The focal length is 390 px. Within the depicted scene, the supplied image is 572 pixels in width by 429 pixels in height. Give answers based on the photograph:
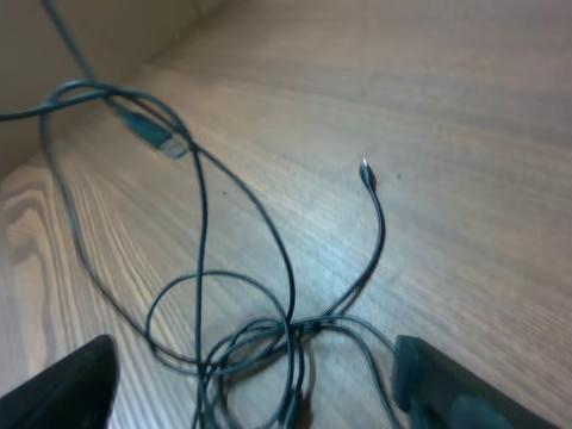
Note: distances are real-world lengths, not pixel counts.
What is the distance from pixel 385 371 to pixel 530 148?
0.187 metres

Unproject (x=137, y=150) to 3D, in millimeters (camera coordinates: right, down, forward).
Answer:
(-212, -91, 539)

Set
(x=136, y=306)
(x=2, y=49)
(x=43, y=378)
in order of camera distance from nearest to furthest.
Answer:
1. (x=43, y=378)
2. (x=136, y=306)
3. (x=2, y=49)

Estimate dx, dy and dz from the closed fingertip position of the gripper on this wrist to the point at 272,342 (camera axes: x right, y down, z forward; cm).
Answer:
(-0.4, 5.4, 17.1)

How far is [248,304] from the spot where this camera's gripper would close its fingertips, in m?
0.204

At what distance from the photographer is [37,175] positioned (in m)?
0.644

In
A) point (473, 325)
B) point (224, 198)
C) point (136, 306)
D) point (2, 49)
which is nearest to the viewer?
point (473, 325)

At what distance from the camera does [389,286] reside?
25.9 centimetres

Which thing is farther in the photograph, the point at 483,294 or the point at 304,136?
the point at 304,136

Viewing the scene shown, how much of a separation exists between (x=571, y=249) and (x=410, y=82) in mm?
217

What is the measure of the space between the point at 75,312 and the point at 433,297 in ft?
1.080

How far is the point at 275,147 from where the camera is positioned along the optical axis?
1.331 ft

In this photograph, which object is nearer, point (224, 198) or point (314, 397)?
point (314, 397)

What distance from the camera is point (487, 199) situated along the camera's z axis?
0.270 metres

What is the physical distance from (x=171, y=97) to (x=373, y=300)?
0.492 meters

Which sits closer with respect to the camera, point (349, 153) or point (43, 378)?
point (43, 378)

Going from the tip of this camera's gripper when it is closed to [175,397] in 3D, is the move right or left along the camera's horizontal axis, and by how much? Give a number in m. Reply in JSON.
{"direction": "left", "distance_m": 0.072}

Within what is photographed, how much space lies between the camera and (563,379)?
193 millimetres

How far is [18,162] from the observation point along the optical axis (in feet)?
2.330

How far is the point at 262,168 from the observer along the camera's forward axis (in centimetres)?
39.3

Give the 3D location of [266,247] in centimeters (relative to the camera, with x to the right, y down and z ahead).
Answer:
(-1.7, 2.7, 32.3)

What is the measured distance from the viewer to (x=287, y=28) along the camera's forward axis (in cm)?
58.6

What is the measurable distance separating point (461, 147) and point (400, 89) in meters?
0.104

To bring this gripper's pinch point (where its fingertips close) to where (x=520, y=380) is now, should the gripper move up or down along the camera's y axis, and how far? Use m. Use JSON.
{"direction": "down", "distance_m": 0.049}

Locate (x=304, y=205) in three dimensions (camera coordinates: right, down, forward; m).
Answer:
(0.015, -0.008, 0.336)

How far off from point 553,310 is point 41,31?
2.695 feet

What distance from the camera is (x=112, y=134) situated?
61.6cm
